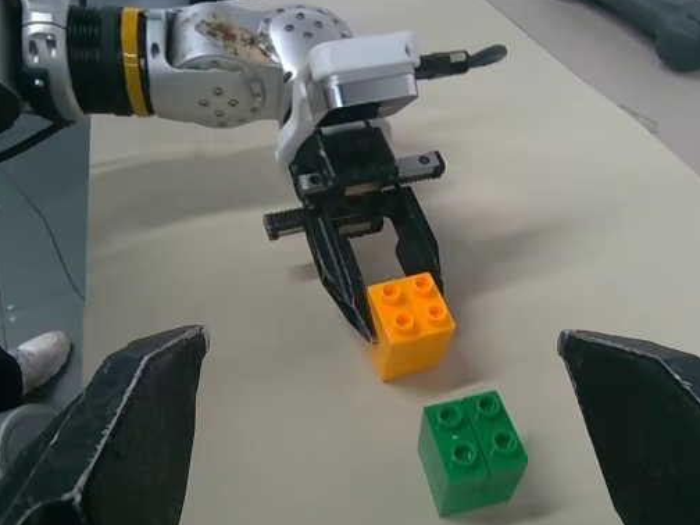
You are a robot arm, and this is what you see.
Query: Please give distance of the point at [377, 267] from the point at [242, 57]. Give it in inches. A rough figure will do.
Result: 5 inches
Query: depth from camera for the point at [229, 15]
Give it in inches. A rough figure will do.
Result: 12 inches
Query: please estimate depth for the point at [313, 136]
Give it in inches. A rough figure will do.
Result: 11 inches
